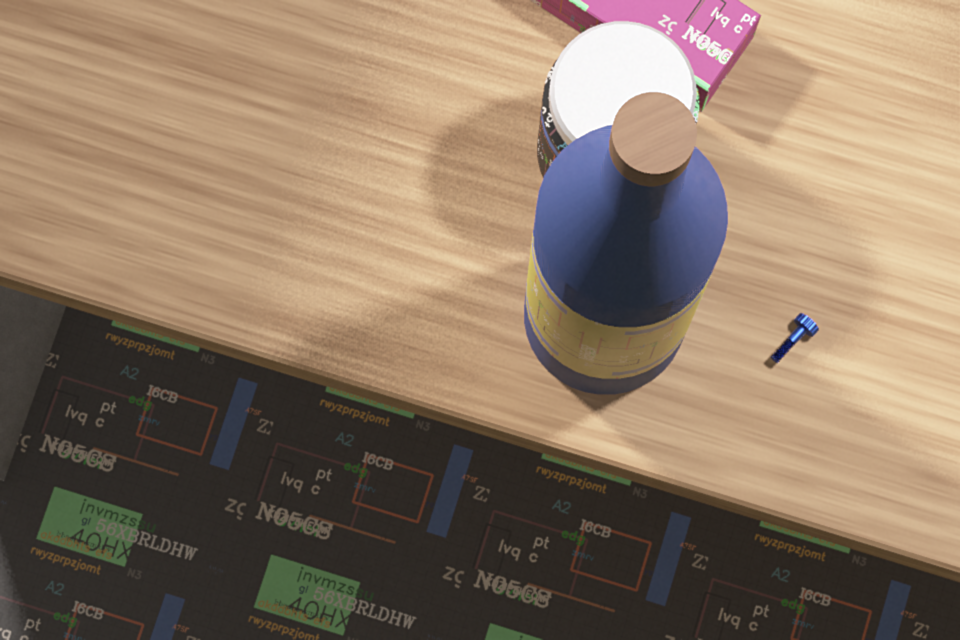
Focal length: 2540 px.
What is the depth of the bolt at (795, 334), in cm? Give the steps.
True size ~ 2.6 cm
Endpoints: (772, 359), (811, 319)
Size in the image = sqrt((811 - 772)**2 + (359 - 319)**2) = 56 px
Distance = focal length * true size / size in the image = 2540 * 2.6 / 56 = 117.9 cm
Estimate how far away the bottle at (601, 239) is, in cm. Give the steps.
True size ~ 7.4 cm
Endpoints: (533, 230), (719, 255)
Size in the image = sqrt((719 - 533)**2 + (255 - 230)**2) = 188 px
Distance = focal length * true size / size in the image = 2540 * 7.4 / 188 = 100.0 cm
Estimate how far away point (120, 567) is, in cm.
206.2
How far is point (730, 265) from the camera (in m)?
1.19
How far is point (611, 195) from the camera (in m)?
0.94
